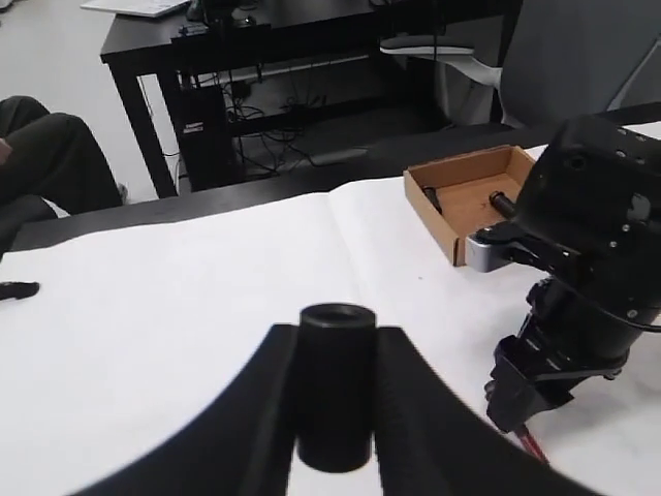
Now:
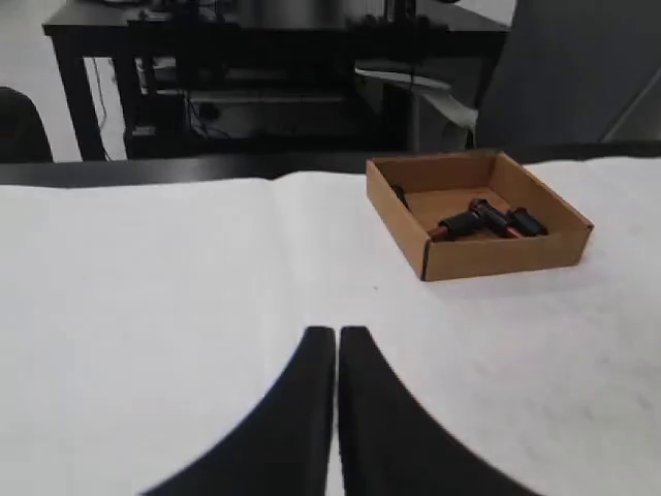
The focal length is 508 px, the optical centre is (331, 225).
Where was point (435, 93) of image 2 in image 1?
[458, 59]
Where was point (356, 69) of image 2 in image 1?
[382, 49]
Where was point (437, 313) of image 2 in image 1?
[468, 293]
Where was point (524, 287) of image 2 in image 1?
hidden
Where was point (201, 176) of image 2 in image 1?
[272, 194]
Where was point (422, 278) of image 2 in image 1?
[454, 264]
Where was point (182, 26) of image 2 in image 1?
[218, 34]
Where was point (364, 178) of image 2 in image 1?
[402, 181]
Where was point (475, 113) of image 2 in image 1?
[499, 71]
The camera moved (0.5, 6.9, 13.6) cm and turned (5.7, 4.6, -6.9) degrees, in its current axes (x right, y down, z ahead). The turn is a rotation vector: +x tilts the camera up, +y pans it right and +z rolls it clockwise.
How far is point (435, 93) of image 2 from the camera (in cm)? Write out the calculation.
Match in image 1: (458, 59)
Lens distortion: small
Corrected for the turn = (458, 59) rotated by (-5.7, -4.6, 6.9) degrees = (428, 129)
Disparity in y = 129 − 93 = 36 px
Pixels from centre = 129 − 225 = -96 px
Depth = (focal length × move down − pixels from centre × move ahead) ÷ disparity = (508 × 6.9 − (-96) × 13.6) ÷ 36 = (3505.2 − (-1305.6)) ÷ 36 = 4810.8 ÷ 36 = 133.6 cm
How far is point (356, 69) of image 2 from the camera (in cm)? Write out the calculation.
Match in image 1: (382, 49)
Lens distortion: small
Corrected for the turn = (382, 49) rotated by (-5.7, -4.6, 6.9) degrees = (357, 109)
Disparity in y = 109 − 69 = 40 px
Pixels from centre = 109 − 225 = -116 px
Depth = (focal length × move down − pixels from centre × move ahead) ÷ disparity = (508 × 6.9 − (-116) × 13.6) ÷ 40 = (3505.2 − (-1577.6)) ÷ 40 = 5082.8 ÷ 40 = 127.1 cm
